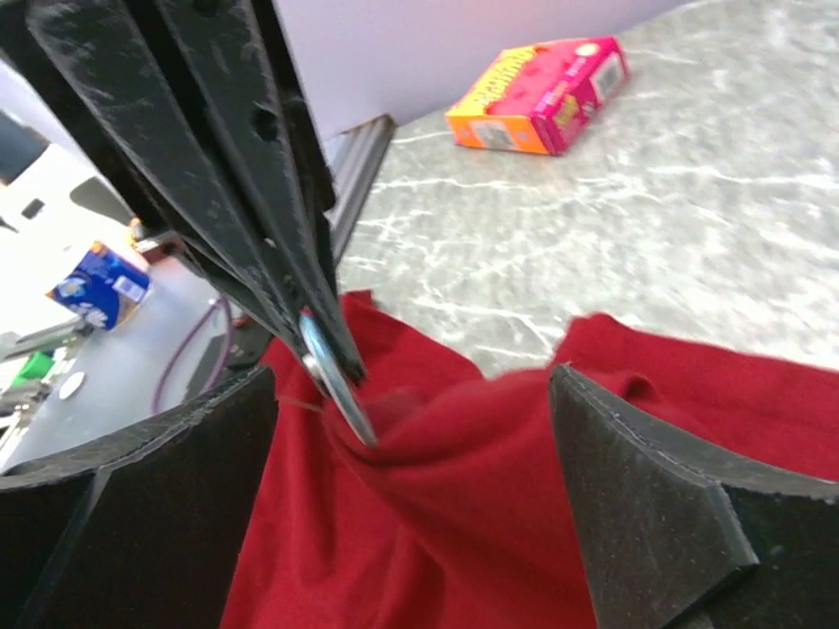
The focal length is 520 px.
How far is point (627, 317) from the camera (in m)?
0.31
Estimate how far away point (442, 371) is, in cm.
35.6
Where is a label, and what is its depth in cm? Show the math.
Location: (106, 287)
Edges: (81, 316), (121, 257)
Apparent span = sqrt((121 - 81)^2 + (316 - 257)^2) = 71 px
Actual span: about 10.0 cm
Distance = focal length * actual span / apparent span = 520 * 10.0 / 71 = 73.2 cm
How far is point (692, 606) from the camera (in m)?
0.07
